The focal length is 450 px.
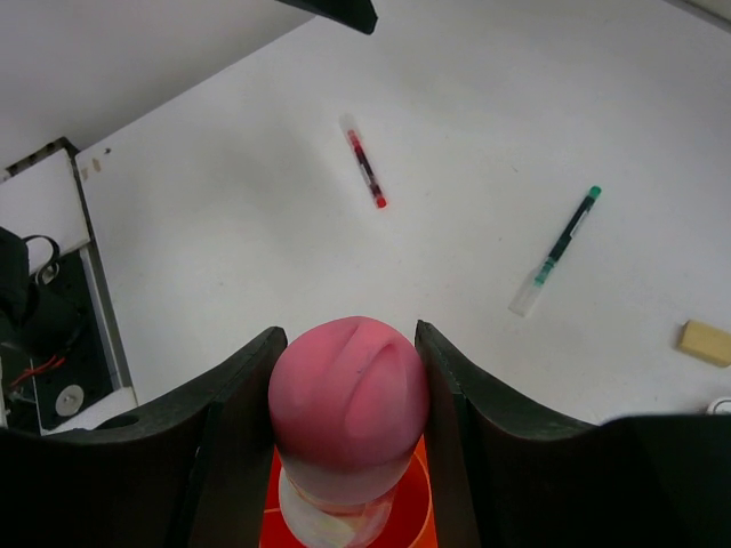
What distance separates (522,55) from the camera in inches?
20.06

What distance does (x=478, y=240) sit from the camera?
413 millimetres

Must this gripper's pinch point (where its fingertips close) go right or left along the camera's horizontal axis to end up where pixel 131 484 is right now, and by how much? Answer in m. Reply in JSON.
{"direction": "left", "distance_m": 0.023}

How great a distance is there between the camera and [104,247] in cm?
52.1

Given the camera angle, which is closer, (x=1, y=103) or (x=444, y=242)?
(x=444, y=242)

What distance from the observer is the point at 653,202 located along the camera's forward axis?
0.39m

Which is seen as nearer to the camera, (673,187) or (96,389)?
(673,187)

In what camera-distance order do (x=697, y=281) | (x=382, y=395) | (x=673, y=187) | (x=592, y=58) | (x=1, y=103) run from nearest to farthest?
1. (x=382, y=395)
2. (x=697, y=281)
3. (x=673, y=187)
4. (x=592, y=58)
5. (x=1, y=103)

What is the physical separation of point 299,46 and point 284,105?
115mm

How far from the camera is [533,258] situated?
391 millimetres

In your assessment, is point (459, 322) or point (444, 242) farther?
point (444, 242)

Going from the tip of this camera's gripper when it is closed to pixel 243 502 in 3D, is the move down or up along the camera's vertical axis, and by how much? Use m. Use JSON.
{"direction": "down", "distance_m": 0.030}

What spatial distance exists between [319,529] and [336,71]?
1.798 ft

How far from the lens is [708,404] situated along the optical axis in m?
0.31

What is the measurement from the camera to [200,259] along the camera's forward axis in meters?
0.48

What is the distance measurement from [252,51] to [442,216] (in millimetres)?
441

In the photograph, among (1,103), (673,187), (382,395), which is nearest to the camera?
(382,395)

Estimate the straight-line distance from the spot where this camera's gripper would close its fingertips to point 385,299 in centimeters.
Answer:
25.8

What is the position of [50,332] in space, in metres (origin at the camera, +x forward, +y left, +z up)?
(0.431, 0.306, -0.054)

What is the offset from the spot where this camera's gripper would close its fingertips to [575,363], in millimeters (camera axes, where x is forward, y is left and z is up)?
(195, -164, -47)

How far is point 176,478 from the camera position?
65 mm

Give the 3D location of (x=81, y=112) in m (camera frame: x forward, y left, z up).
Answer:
(0.626, 0.402, 0.231)

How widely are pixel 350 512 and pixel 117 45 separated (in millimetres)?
671

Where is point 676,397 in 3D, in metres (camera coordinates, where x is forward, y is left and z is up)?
(0.317, -0.219, -0.086)

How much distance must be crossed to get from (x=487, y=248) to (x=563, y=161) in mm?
119

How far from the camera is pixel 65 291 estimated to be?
1.627 feet

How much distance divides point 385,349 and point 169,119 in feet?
2.00
